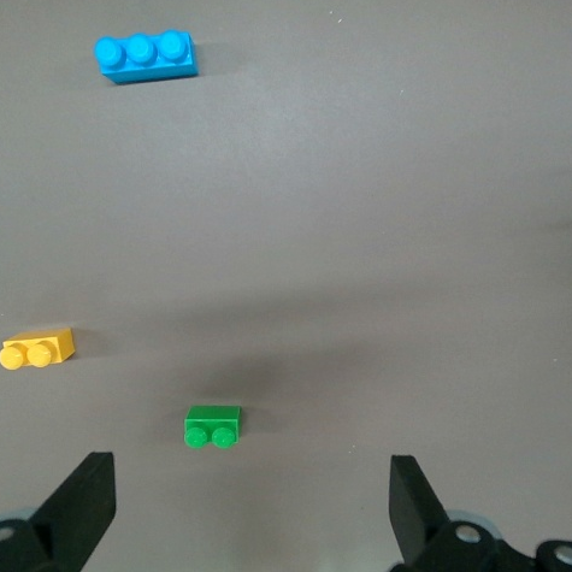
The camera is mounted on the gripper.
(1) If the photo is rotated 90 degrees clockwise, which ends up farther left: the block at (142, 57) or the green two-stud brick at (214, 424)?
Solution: The green two-stud brick
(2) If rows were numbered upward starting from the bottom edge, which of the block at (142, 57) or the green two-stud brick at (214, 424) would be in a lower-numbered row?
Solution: The green two-stud brick
